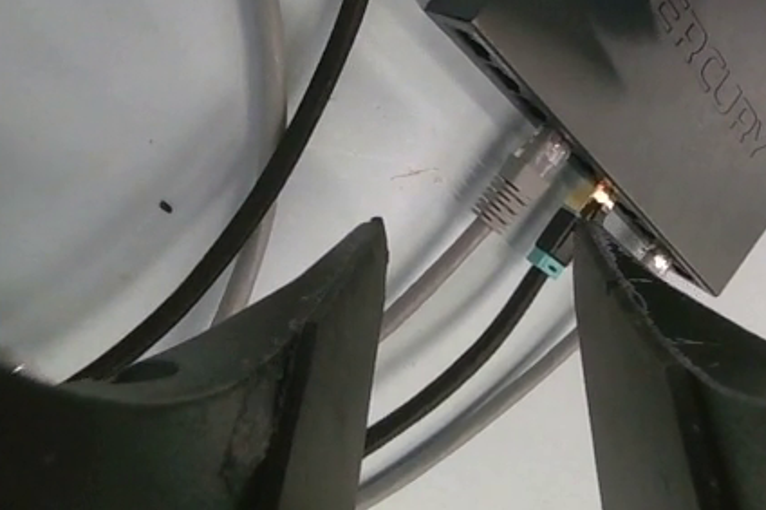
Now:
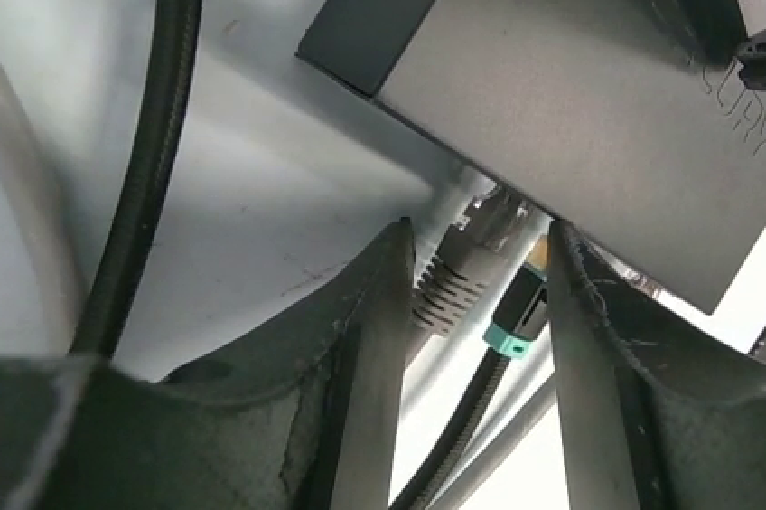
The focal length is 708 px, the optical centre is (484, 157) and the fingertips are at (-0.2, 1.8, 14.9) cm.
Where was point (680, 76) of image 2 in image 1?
[683, 71]
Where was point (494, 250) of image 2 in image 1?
[540, 173]
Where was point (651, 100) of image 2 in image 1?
[660, 84]
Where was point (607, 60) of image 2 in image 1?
[627, 44]
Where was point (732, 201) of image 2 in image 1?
[733, 194]
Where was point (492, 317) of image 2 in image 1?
[536, 242]
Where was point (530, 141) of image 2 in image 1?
[569, 89]
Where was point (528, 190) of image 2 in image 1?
[567, 129]
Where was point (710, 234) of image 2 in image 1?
[717, 220]
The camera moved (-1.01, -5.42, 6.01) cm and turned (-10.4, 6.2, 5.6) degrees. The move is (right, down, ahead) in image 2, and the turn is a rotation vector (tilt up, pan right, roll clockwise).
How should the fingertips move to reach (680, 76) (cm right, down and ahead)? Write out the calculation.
In image 1: (683, 71)
Lens distortion: small
Corrected for the turn = (683, 71) rotated by (10.4, -6.2, -5.6) degrees = (593, -76)
Shift in y = -76 - 76 = -152 px
Pixels from centre = -76 - 157 = -233 px
Depth = (focal length · move down - pixels from centre · move ahead) / shift = (708 · (-5.42) - (-233) · 6.01) / (-152) = (-3837.36 - (-1400.33)) / (-152) = -2437.03 / (-152) = 16.0 cm
Right of the camera = (x - centre x) · depth / focal length = (680 - 484) · 16.0 / 708 = 4.4 cm
Down from the camera = (y - centre y) · depth / focal length = (76 - 157) · 16.0 / 708 = -1.8 cm
Offset = (right, down, depth) - fingertips = (4.4, -1.8, 16.0) - (-0.2, 1.8, 14.9) = (4.6, -3.6, 1.1) cm
If I closed now, would that point be between the fingertips? no
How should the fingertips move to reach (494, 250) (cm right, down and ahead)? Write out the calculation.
In image 1: (540, 173)
Lens distortion: small
Corrected for the turn = (540, 173) rotated by (10.4, -6.2, -5.6) degrees = (458, 42)
Shift in y = 42 - 250 = -208 px
Pixels from centre = 42 - 157 = -115 px
Depth = (focal length · move down - pixels from centre · move ahead) / shift = (708 · (-5.42) - (-115) · 6.01) / (-208) = (-3837.36 - (-691.15)) / (-208) = -3146.21 / (-208) = 15.1 cm
Right of the camera = (x - centre x) · depth / focal length = (494 - 484) · 15.1 / 708 = 0.2 cm
Down from the camera = (y - centre y) · depth / focal length = (250 - 157) · 15.1 / 708 = 2.0 cm
Offset = (right, down, depth) - fingertips = (0.2, 2.0, 15.1) - (-0.2, 1.8, 14.9) = (0.4, 0.2, 0.2) cm
If I closed now, would that point be between the fingertips? yes
